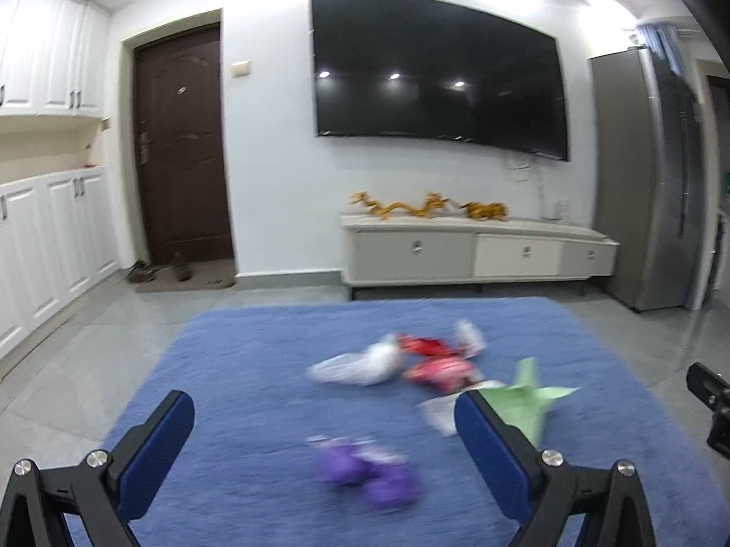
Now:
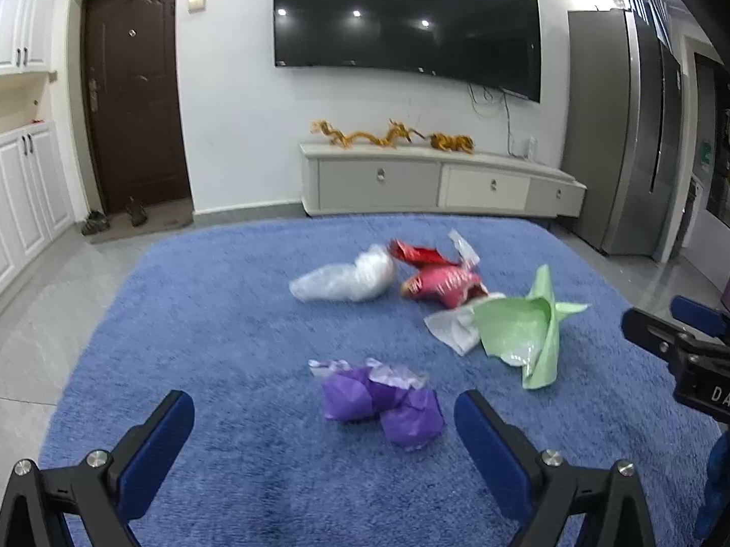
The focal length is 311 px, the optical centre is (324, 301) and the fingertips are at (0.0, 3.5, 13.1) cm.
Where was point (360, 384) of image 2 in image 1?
[351, 457]
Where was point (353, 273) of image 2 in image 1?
[363, 362]
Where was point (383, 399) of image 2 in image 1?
[366, 470]
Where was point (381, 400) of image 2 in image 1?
[368, 470]
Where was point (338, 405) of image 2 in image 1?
[332, 472]
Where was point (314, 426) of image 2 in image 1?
[312, 485]
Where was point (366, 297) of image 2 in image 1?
[374, 382]
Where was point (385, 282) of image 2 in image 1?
[392, 369]
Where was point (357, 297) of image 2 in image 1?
[366, 382]
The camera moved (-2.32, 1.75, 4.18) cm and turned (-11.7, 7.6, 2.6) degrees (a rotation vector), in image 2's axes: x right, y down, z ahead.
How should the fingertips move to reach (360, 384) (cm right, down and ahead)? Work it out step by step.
Same point in image 1: (351, 457)
Lens distortion: noticeable, but triangulation still works here
Without the rotation = (351, 457) rotated by (11.7, -7.6, -2.6) degrees = (314, 383)
Parallax in x = 314 - 360 = -46 px
Pixels from centre = 314 - 324 = -10 px
Depth = (focal length * move right - pixels from centre * move ahead) / parallax = (311 * (-2.32) - (-10) * 4.18) / (-46) = (-721.52 - (-41.8)) / (-46) = -679.72 / (-46) = 14.8 cm
Right of the camera: about 1.7 cm
Down from the camera: about 4.1 cm
Offset = (right, down, depth) - fingertips = (1.7, 4.1, 14.8) - (0.0, 3.5, 13.1) = (1.7, 0.6, 1.7) cm
Between the fingers? maybe
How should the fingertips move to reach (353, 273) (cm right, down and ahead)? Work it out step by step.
Same point in image 1: (363, 362)
Lens distortion: small
Without the rotation = (363, 362) rotated by (11.7, -7.6, -2.6) degrees = (322, 297)
Parallax in x = 322 - 353 = -31 px
Pixels from centre = 322 - 324 = -2 px
Depth = (focal length * move right - pixels from centre * move ahead) / parallax = (311 * (-2.32) - (-2) * 4.18) / (-31) = (-721.52 - (-8.36)) / (-31) = -713.16 / (-31) = 23.0 cm
Right of the camera = (x - centre x) * depth / focal length = (353 - 324) * 23.0 / 311 = 2.1 cm
Down from the camera = (y - centre y) * depth / focal length = (273 - 301) * 23.0 / 311 = -2.1 cm
Offset = (right, down, depth) - fingertips = (2.1, -2.1, 23.0) - (0.0, 3.5, 13.1) = (2.1, -5.6, 9.9) cm
Between the fingers? no
